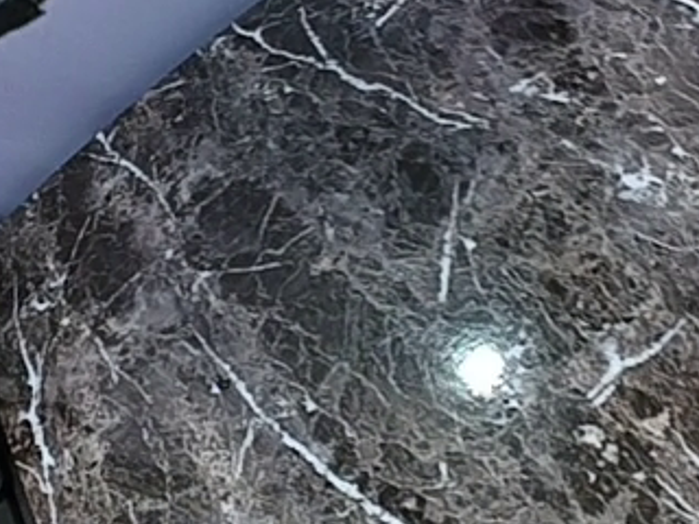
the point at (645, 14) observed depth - 49.1 centimeters.
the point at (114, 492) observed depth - 47.2 centimeters.
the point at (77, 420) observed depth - 51.4 centimeters.
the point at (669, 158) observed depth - 43.3 centimeters.
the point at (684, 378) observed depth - 37.0 centimeters.
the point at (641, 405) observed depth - 37.3 centimeters.
